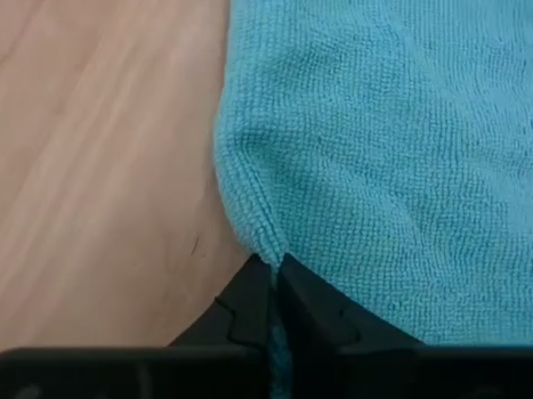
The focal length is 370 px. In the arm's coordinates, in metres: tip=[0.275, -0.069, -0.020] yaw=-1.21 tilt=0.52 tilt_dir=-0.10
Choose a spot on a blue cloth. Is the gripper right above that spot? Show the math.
Blue cloth: pixel (403, 157)
Going straight down, the gripper lands at: (272, 272)
Offset right in the image ~ 0.040 m
Offset up in the image ~ 0.035 m
Image right, in the arm's axes = (cos(yaw), sin(yaw)) = (cos(-1.21), sin(-1.21)) = (0.353, -0.936)
Image up, in the arm's axes = (-sin(yaw), cos(yaw)) = (0.936, 0.353)
Move = offset right * image right + offset up * image up = 0.040 * (0.353, -0.936) + 0.035 * (0.936, 0.353) = (0.047, -0.025) m
New position = tip + move = (0.275, -0.069) + (0.047, -0.025) = (0.322, -0.094) m
Length of the move = sqrt(0.047**2 + (-0.025)**2) = 0.053 m
Lined up (within 0.02 m)? 0.053 >= 0.02, so no
